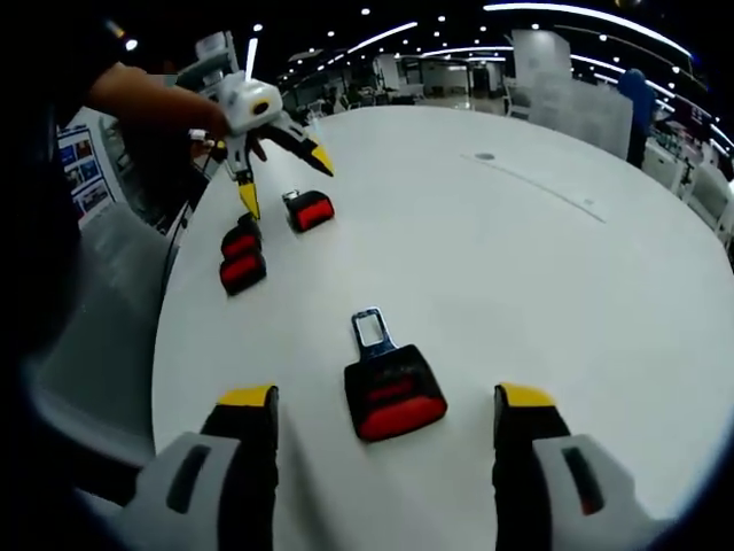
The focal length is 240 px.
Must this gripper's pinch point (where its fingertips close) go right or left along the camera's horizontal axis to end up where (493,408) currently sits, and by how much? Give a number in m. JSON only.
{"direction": "right", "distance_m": 0.065}

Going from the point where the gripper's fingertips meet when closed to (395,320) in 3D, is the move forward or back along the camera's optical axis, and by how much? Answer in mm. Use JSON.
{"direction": "forward", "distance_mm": 49}

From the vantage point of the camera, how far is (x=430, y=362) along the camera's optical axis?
5.78 inches

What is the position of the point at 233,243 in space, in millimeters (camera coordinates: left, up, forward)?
(168, 45, 248)

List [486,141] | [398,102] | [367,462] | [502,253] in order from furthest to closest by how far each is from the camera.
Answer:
[398,102] → [486,141] → [502,253] → [367,462]

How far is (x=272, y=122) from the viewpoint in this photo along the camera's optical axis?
10.11 inches

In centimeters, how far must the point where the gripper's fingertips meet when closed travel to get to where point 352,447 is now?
3.9

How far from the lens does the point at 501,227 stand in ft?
0.747

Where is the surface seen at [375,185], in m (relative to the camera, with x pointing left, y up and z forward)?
(0.001, 0.146, 0.346)

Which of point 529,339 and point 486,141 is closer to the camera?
point 529,339

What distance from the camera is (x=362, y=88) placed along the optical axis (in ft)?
15.012

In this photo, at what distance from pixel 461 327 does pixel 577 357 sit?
9.2 centimetres

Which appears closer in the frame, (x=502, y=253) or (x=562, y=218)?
(x=502, y=253)

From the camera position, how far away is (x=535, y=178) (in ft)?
0.994

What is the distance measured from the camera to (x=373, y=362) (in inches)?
5.01

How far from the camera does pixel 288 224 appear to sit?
310mm

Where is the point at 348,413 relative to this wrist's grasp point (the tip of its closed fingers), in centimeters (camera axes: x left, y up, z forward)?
(2.1, -1.8, 0.6)

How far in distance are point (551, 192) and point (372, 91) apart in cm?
611.9

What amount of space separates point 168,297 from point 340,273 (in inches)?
10.91

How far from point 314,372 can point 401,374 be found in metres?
0.069

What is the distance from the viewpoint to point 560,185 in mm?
281

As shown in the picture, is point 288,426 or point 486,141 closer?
point 288,426

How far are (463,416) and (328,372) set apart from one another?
0.091 meters

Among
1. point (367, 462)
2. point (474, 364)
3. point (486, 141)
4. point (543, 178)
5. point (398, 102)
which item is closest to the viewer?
point (367, 462)

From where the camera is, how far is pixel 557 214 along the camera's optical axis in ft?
0.755

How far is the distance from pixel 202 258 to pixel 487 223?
398 mm

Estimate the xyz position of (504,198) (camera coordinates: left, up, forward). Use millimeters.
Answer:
(-164, 108, 268)
